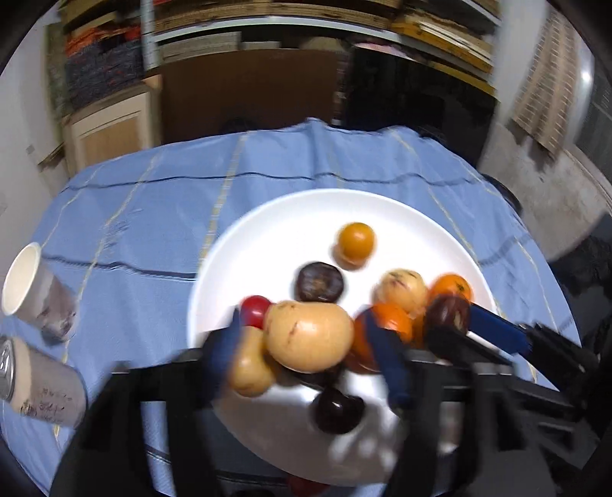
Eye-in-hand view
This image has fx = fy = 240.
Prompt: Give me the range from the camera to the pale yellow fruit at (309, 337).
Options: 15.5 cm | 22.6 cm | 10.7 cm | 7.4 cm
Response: 10.7 cm

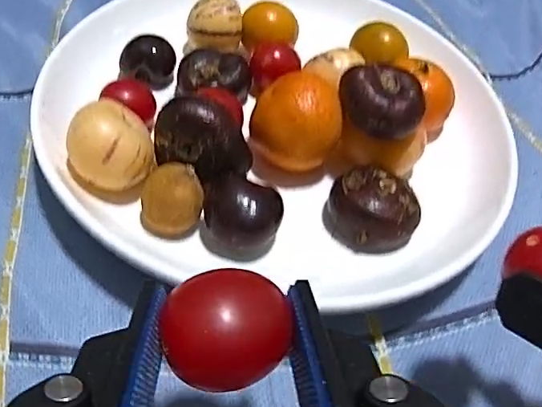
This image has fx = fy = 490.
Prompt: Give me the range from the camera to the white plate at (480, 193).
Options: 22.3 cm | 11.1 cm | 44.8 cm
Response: 22.3 cm

